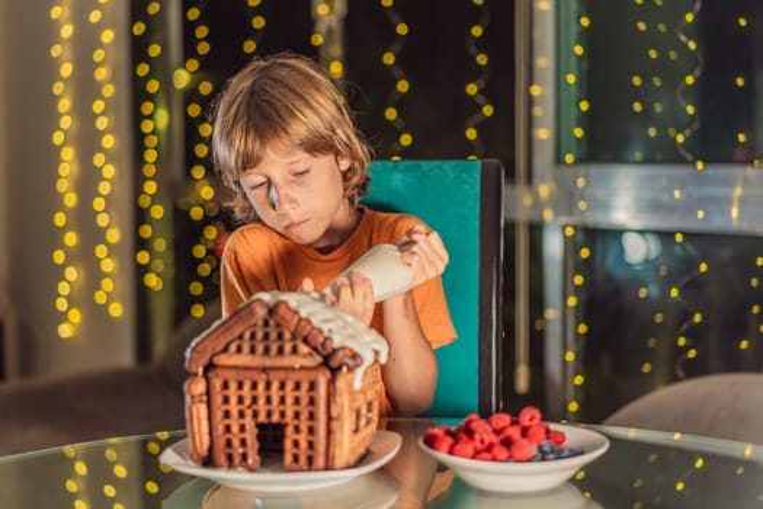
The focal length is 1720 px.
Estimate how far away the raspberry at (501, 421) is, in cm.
144.5
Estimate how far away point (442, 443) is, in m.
1.437
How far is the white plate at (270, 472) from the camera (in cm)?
140.0
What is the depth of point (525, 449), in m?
1.405
